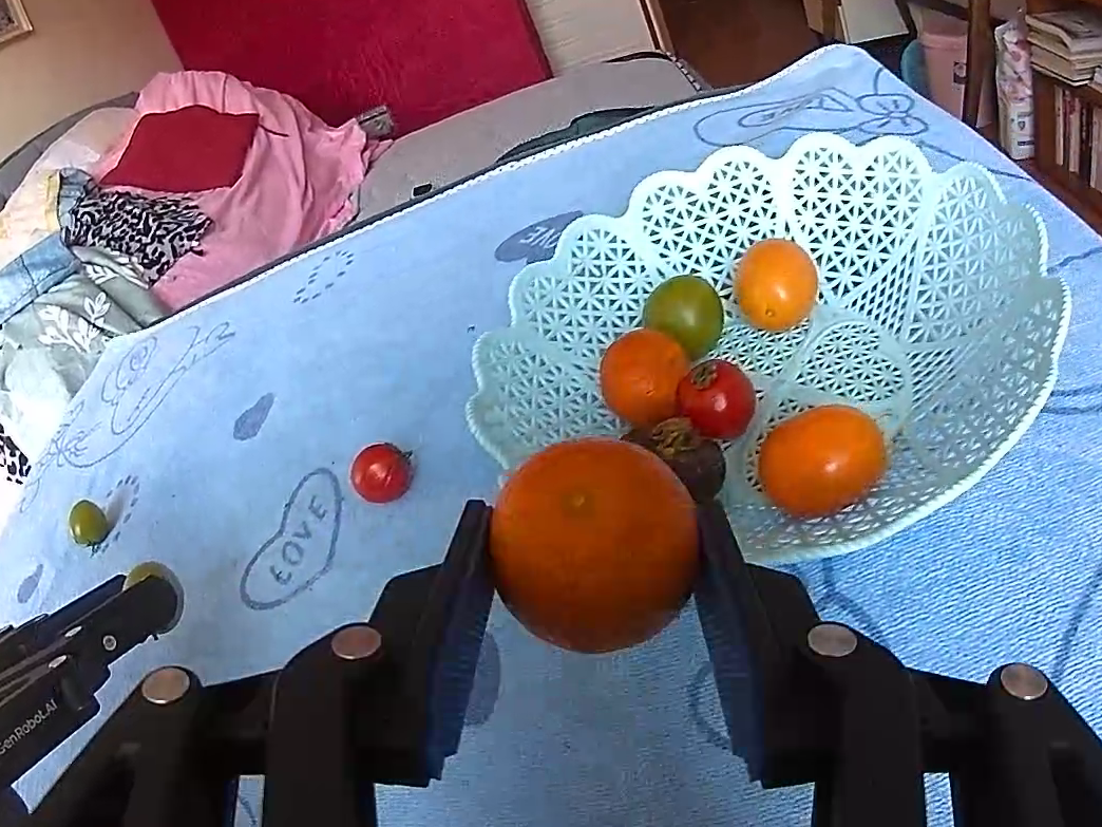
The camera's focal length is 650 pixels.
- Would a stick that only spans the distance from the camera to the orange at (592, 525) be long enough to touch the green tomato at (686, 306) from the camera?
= no
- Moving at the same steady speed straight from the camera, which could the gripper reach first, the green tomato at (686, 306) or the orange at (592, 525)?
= the orange
